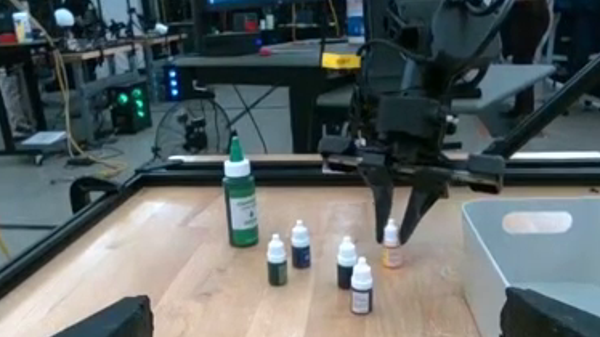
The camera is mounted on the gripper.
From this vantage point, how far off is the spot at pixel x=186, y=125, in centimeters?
I'd estimate 340.7 centimetres.
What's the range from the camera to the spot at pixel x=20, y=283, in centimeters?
That's 51.4 centimetres.
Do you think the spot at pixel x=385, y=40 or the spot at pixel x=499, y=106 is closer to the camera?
Going with the spot at pixel x=385, y=40.
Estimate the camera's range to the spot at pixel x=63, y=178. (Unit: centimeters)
Its depth is about 366.7 centimetres.
